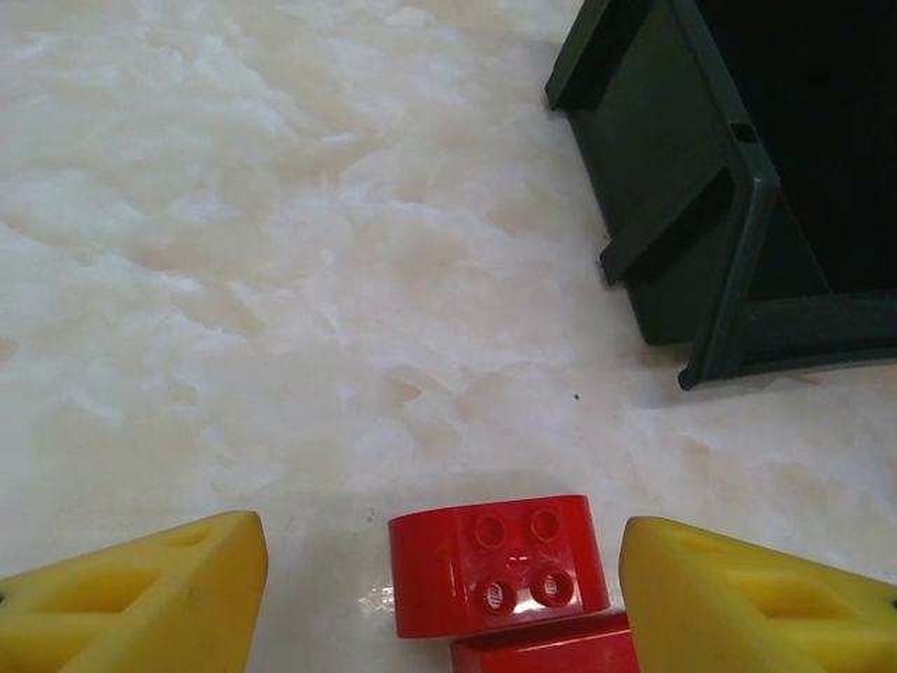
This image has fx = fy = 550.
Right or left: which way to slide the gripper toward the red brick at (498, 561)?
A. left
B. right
B. right
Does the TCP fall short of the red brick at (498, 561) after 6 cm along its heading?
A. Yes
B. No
B. No
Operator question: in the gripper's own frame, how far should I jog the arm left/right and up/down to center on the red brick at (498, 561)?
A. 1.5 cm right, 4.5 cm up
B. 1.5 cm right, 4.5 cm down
B. 1.5 cm right, 4.5 cm down
